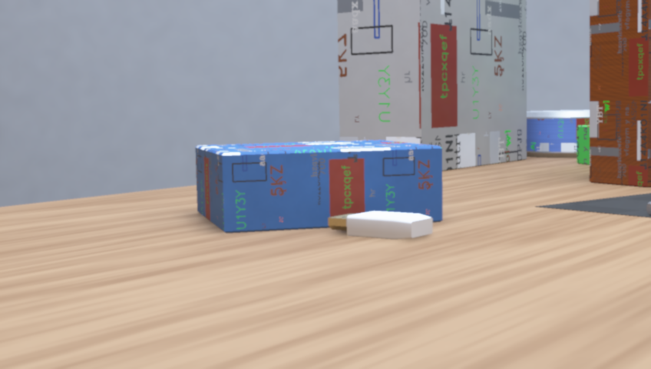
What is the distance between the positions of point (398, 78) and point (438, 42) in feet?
0.117

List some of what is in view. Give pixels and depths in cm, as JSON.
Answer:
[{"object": "plug", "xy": [383, 224], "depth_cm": 33.1}]

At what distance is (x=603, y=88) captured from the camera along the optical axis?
52.0cm

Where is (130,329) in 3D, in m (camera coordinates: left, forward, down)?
(0.040, 0.206, 0.030)

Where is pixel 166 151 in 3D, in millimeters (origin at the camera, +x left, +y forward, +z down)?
(480, 3002, -98)

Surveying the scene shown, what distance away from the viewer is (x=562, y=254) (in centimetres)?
29.3

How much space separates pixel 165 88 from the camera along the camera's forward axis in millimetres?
2986

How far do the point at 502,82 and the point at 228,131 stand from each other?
234.4 cm

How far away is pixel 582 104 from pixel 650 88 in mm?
2666

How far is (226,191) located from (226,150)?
0.025 meters

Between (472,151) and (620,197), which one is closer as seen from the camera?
(620,197)

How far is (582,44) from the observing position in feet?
10.044

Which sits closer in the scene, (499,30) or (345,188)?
(345,188)

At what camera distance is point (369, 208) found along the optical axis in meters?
0.367

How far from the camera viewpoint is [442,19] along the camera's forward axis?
634 mm

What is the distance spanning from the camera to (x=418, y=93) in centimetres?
61.6

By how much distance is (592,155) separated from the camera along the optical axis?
53.0 centimetres

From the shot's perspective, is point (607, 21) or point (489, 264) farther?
point (607, 21)
